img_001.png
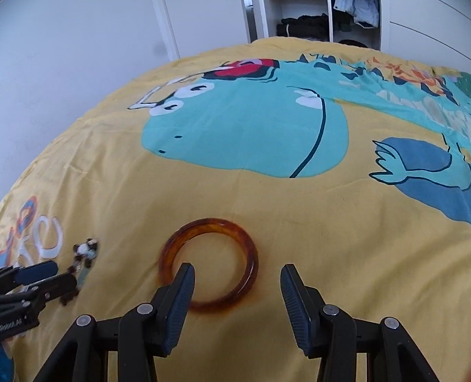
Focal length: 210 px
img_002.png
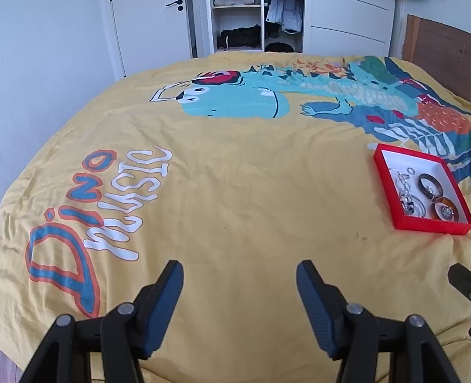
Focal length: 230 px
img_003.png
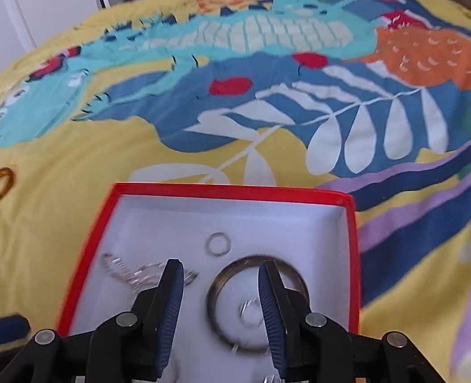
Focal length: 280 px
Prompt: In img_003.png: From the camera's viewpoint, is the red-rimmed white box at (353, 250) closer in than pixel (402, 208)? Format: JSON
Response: {"estimate": true}

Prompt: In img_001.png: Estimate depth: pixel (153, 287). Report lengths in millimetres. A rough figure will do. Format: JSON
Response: {"estimate_mm": 146}

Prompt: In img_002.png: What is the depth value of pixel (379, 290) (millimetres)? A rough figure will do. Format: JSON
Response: {"estimate_mm": 242}

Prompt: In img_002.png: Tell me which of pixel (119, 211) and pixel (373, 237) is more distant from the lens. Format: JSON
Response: {"estimate": "pixel (119, 211)"}

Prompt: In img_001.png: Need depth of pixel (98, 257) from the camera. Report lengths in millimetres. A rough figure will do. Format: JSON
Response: {"estimate_mm": 177}

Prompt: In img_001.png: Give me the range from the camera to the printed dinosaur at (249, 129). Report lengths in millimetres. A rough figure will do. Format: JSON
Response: {"estimate_mm": 264}

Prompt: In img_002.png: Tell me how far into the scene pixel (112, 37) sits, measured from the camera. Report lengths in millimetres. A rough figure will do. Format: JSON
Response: {"estimate_mm": 1694}

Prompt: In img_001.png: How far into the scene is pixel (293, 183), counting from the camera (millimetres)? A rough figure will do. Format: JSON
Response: {"estimate_mm": 190}

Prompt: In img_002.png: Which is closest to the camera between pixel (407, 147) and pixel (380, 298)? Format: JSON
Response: {"estimate": "pixel (380, 298)"}

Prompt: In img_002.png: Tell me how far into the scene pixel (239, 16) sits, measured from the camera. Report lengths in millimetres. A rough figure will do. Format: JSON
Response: {"estimate_mm": 1527}

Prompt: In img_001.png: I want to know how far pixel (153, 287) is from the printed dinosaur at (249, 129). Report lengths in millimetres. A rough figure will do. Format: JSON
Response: {"estimate_mm": 209}

